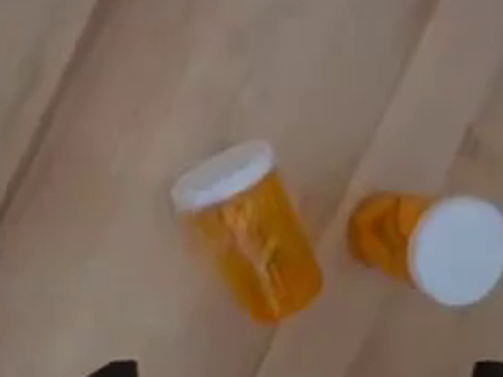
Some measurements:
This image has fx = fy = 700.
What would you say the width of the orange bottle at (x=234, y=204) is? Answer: 0.039 metres
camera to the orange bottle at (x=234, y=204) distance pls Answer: 0.272 metres
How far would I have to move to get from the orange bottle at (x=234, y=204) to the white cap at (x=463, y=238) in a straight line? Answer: 0.094 metres
